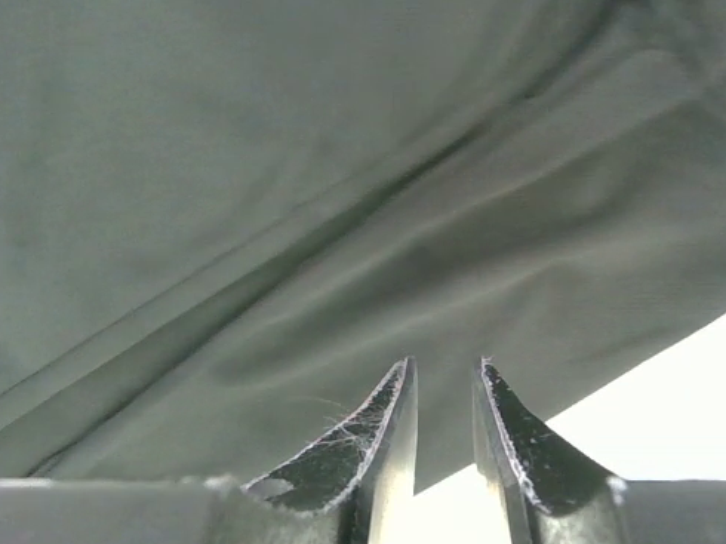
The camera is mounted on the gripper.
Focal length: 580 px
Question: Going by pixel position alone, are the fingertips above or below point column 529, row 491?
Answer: above

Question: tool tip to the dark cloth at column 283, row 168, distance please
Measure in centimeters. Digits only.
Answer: 8.2

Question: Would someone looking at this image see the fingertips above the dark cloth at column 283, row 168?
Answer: no

